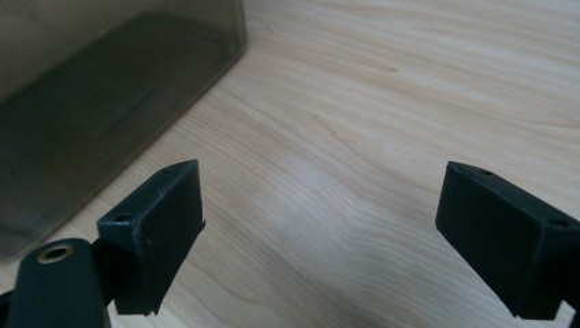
- Point (x=498, y=21): less than 0.11 m from camera?
- Nope
- How much distance lies between point (x=498, y=21) and point (x=309, y=174), point to point?
- 0.177 m
- How far is point (x=368, y=118) from where the picture was taken?
- 0.165 m
- does point (x=531, y=62) sit further than 0.4 m away from the lens
- Nope
- Could you estimate how far point (x=119, y=231) is from the camera?
- 0.062 m
